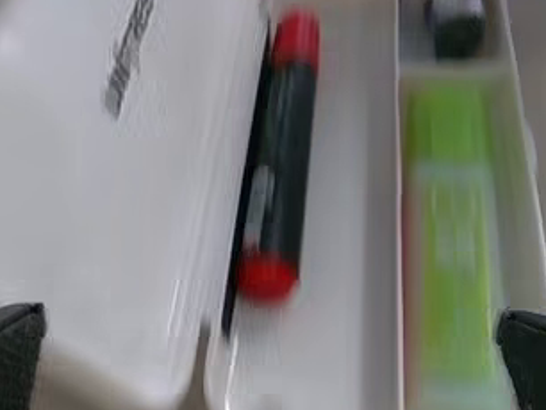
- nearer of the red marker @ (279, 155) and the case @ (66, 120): the case
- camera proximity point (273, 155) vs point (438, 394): point (438, 394)
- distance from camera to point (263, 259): 20cm
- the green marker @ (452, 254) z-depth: 20cm
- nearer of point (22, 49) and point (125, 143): point (22, 49)
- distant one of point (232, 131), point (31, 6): point (232, 131)
